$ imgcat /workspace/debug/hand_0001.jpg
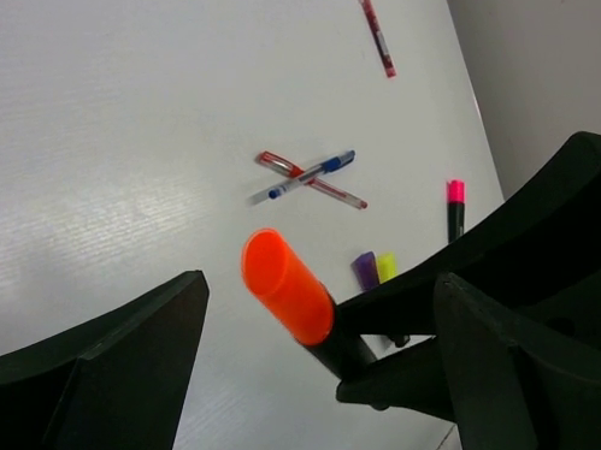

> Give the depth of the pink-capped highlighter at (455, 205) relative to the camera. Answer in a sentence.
Seen from the camera, the pink-capped highlighter at (455, 205) lies at a depth of 65.2 cm.
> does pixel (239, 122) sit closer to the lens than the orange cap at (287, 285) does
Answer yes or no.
No.
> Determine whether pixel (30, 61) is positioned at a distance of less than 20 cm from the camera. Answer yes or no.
No.
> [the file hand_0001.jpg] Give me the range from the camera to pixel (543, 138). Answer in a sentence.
The distance from the camera to pixel (543, 138) comes out to 75.2 cm.
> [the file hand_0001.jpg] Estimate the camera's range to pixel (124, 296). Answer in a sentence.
From where the picture was taken, pixel (124, 296) is about 34.2 cm away.
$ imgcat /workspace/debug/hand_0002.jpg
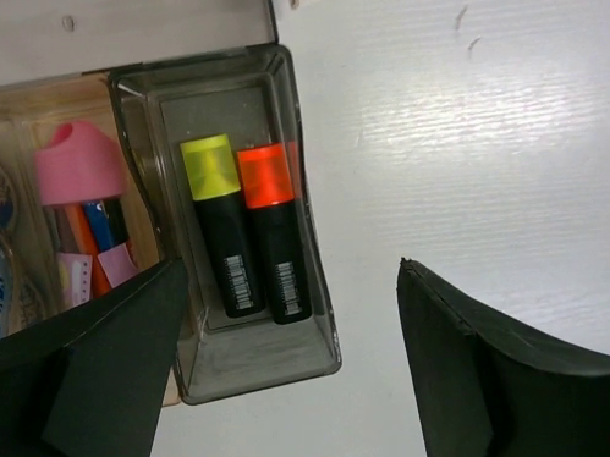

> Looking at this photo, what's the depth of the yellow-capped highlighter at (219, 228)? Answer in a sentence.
The depth of the yellow-capped highlighter at (219, 228) is 26.4 cm.
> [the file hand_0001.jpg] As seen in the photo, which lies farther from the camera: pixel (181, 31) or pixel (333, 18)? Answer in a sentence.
Of pixel (181, 31) and pixel (333, 18), the one sitting further away is pixel (333, 18).
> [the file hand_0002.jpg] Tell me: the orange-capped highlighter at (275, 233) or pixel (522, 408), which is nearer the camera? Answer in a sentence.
Measured from the camera, the closer of the orange-capped highlighter at (275, 233) and pixel (522, 408) is pixel (522, 408).
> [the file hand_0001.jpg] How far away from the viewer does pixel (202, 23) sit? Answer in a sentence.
The camera is separated from pixel (202, 23) by 41.9 cm.
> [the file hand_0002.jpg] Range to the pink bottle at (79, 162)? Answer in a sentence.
From where the picture was taken, the pink bottle at (79, 162) is about 23.4 cm away.
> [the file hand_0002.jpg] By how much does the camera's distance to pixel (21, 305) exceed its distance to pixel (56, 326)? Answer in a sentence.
The depth offset of pixel (21, 305) relative to pixel (56, 326) is 15.4 cm.
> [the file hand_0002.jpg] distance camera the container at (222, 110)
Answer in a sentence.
The container at (222, 110) sits 27.0 cm from the camera.
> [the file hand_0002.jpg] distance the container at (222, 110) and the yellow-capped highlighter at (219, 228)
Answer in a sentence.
As the crow flies, the container at (222, 110) to the yellow-capped highlighter at (219, 228) is 6.8 cm.
